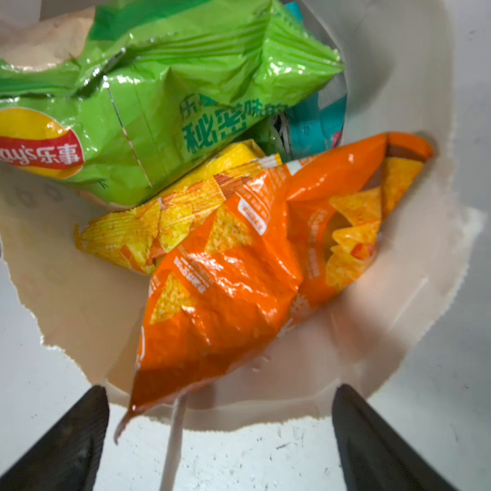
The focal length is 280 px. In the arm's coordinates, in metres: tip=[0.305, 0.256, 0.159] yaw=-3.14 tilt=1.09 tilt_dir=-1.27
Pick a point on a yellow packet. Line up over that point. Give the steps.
Yellow packet: at (151, 227)
Going straight down, the gripper lands at: (316, 412)
Gap right in the image ≈ -0.034 m
Gap up in the image ≈ 0.070 m
Image right, in the arm's axes = (cos(yaw), sin(yaw)) = (cos(-3.14), sin(-3.14)) = (-1.000, -0.002)
Image up, in the arm's axes = (-sin(yaw), cos(yaw)) = (0.002, -1.000)
Move = gap right × image right + gap up × image up = -0.034 × (-1.000, -0.002) + 0.070 × (0.002, -1.000) = (0.034, -0.070) m
Goal = tip + move = (0.305, 0.256) + (0.034, -0.070) = (0.339, 0.186) m
Distance to move = √(0.034² + (-0.070)²) = 0.078 m
Lined up already (within 0.02 m)? 0.078 ≥ 0.02, so no
